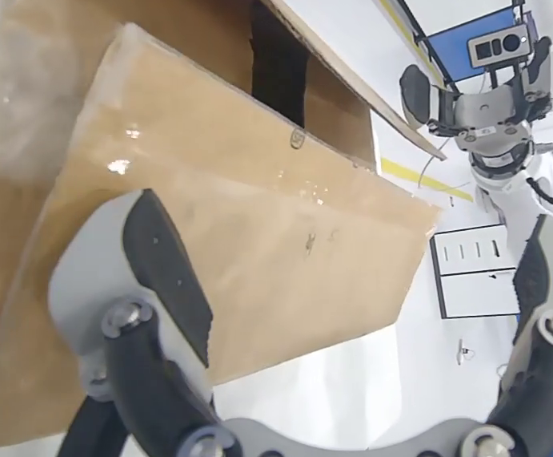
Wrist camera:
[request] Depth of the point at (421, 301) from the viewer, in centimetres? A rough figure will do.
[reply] Roughly 270 centimetres.
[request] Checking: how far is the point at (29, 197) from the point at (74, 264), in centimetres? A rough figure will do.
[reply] About 5 centimetres apart.
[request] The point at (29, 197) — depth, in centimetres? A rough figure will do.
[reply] Looks like 13 centimetres.
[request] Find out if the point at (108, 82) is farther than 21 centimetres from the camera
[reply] No
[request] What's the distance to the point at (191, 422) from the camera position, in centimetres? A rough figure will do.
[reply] About 7 centimetres from the camera.
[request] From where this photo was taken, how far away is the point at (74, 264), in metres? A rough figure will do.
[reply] I'd say 0.10 metres.
